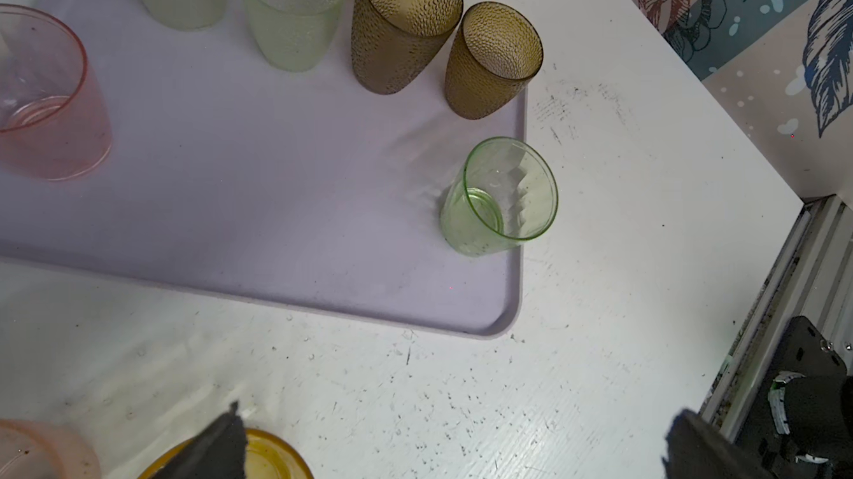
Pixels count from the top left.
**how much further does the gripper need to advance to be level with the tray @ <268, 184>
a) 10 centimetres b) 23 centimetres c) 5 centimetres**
b

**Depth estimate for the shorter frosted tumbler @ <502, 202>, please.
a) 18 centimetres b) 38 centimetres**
b

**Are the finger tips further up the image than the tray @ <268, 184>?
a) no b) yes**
a

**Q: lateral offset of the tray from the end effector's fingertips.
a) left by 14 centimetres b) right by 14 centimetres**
a

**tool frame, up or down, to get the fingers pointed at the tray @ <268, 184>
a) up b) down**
b

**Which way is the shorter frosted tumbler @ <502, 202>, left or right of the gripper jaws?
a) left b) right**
b

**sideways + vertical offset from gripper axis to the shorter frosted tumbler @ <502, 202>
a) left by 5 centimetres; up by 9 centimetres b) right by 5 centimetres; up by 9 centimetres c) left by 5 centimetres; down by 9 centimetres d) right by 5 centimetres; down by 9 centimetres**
d

